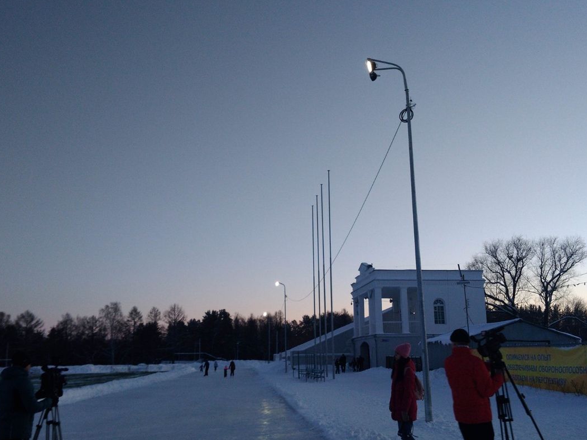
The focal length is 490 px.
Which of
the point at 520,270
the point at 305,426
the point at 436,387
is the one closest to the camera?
the point at 305,426

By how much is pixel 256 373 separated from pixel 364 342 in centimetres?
1691

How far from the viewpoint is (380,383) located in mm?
30296

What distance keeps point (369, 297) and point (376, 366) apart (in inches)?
277

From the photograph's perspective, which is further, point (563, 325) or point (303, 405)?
point (563, 325)

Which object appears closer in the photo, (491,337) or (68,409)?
(491,337)

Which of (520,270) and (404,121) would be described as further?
(520,270)

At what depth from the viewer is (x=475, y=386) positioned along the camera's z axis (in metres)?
5.02

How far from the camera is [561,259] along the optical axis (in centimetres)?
5985

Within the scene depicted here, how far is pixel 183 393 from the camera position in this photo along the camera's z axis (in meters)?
26.9

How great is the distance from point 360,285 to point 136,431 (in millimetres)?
39797

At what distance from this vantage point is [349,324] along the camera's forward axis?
223 feet

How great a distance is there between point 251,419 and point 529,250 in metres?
57.7

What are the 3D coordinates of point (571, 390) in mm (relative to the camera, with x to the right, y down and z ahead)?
(10164, 6237, 17341)

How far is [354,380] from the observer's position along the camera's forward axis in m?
34.1

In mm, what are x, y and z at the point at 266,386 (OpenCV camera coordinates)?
(-1758, 11144, 32340)

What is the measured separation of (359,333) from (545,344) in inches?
1171

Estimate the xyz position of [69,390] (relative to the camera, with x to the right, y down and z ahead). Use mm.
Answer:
(-13979, 10657, 30593)

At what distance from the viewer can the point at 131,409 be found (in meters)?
19.2

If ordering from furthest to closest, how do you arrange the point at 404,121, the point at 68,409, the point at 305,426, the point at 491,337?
the point at 68,409 > the point at 404,121 > the point at 305,426 > the point at 491,337

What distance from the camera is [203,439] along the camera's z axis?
11253 millimetres

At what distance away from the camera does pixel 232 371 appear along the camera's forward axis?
154 feet

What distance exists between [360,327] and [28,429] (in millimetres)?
46440
